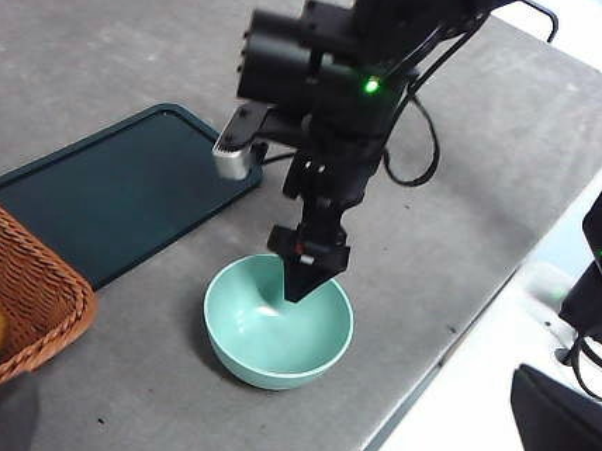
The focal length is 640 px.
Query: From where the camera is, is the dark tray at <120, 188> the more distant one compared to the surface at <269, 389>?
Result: Yes
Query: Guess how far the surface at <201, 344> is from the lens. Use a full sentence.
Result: The estimated depth of the surface at <201, 344> from the camera is 0.534 m.
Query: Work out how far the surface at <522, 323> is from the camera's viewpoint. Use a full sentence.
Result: From the viewpoint of this photo, the surface at <522, 323> is 0.625 m away.
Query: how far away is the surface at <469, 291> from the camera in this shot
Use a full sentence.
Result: In this image, the depth of the surface at <469, 291> is roughly 0.638 m.
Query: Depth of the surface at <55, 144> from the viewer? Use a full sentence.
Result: From the viewpoint of this photo, the surface at <55, 144> is 0.667 m away.
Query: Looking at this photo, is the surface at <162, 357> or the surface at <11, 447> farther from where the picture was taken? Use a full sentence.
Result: In terms of distance to the camera, between the surface at <162, 357> and the surface at <11, 447> the larger belongs to the surface at <162, 357>.
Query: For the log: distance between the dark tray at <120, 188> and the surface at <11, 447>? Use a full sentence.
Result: The distance from the dark tray at <120, 188> to the surface at <11, 447> is 0.548 m.
